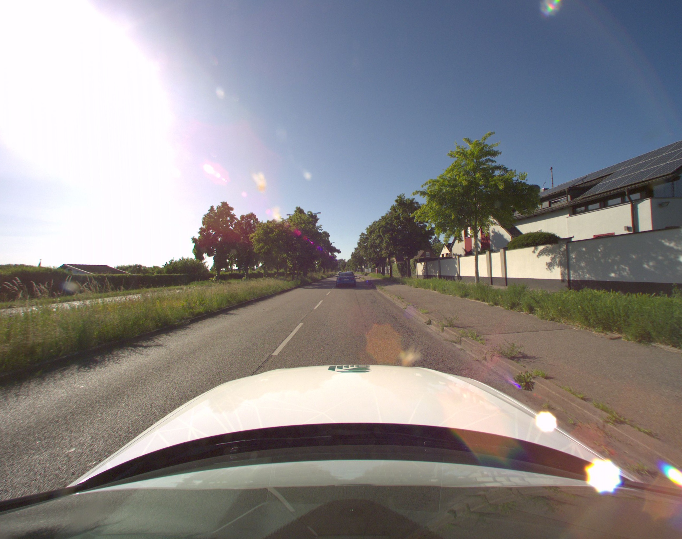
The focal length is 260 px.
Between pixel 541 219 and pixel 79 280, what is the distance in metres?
42.9

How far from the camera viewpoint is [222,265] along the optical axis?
4495cm

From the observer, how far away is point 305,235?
3037cm

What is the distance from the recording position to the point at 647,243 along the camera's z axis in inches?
296

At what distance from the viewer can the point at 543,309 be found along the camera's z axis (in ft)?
20.9

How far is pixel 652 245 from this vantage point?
7.38 meters

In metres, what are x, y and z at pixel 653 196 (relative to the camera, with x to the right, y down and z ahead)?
(15.17, -3.48, 12.56)

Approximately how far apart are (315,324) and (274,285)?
12878mm

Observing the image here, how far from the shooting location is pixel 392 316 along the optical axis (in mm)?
8817

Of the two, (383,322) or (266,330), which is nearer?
(266,330)

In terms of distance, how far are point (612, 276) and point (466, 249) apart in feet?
59.6

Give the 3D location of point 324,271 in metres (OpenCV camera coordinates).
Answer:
(-6.51, 1.13, 77.73)

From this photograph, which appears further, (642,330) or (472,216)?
(472,216)

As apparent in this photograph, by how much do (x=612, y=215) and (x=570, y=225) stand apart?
7.63 ft

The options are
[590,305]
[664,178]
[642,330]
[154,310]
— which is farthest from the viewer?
[664,178]

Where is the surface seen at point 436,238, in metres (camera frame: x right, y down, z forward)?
(4.61, -1.49, 12.93)

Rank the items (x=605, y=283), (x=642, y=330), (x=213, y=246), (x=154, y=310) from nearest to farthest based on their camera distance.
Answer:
(x=642, y=330) < (x=154, y=310) < (x=605, y=283) < (x=213, y=246)

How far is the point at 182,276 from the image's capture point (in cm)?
4370

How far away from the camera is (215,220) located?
4292cm

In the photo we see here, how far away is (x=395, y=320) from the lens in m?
7.99

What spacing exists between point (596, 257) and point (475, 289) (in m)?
4.10

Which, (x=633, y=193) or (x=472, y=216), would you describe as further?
(x=633, y=193)

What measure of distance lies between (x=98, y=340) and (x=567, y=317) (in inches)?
400
